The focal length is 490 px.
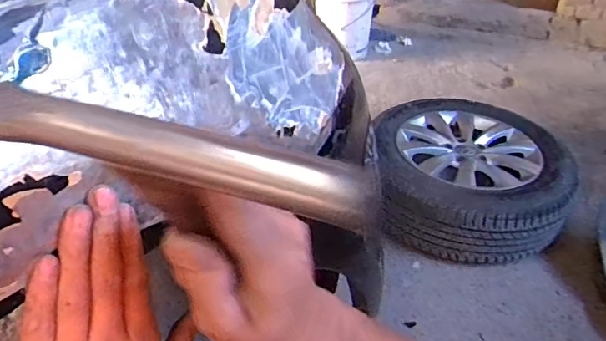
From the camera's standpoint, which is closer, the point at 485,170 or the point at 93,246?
the point at 93,246

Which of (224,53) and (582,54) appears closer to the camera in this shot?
(224,53)

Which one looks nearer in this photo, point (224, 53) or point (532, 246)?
point (224, 53)

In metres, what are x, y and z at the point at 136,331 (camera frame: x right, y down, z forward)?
(-0.097, 0.094, 0.284)

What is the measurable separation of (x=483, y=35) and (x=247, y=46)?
2.631 meters

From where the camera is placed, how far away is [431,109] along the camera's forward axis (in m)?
1.683

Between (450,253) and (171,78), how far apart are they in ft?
3.916

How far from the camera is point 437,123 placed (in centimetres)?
163.4

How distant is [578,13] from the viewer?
2.166 metres

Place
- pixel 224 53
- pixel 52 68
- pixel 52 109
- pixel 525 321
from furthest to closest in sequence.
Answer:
pixel 525 321, pixel 224 53, pixel 52 68, pixel 52 109

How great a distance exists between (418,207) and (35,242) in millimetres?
1138

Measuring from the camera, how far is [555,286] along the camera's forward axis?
132.2 centimetres

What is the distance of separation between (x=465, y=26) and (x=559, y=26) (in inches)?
19.06

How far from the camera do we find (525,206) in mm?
1255

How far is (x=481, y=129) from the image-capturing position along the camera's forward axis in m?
1.610

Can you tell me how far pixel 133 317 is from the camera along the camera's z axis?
0.284 m

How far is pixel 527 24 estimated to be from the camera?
253.7 centimetres

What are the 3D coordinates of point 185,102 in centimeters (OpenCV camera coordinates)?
(-7.7, -4.5, 31.8)

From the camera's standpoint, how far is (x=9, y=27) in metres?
0.241

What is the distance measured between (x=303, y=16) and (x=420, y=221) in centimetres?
95.6

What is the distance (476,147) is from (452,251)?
376 mm

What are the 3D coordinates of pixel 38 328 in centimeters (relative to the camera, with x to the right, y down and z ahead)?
(-13.8, 8.2, 25.4)

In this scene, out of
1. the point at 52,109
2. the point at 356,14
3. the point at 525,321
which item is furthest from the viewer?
the point at 356,14
